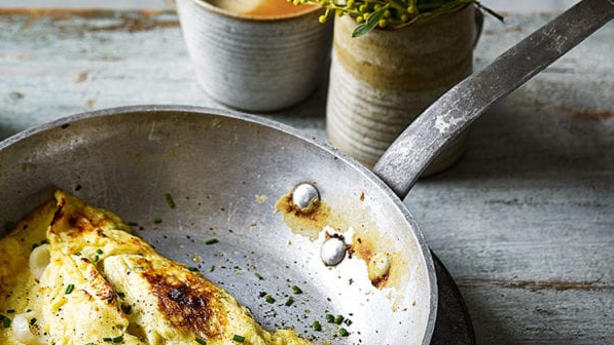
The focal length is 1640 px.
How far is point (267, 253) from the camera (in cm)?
85.8
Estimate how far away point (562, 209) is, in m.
0.892
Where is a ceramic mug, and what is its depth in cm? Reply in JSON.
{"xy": [238, 37], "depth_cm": 91.1}
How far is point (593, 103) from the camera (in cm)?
96.3
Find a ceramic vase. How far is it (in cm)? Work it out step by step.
Position in the image: (396, 80)
Edges: (328, 136), (478, 10)
Apparent span = sqrt((478 - 328)**2 + (136 - 10)**2) = 196 px
Real span ~ 10.5 cm
Depth = focal length * real span / apparent span = 1640 * 10.5 / 196 = 87.9 cm
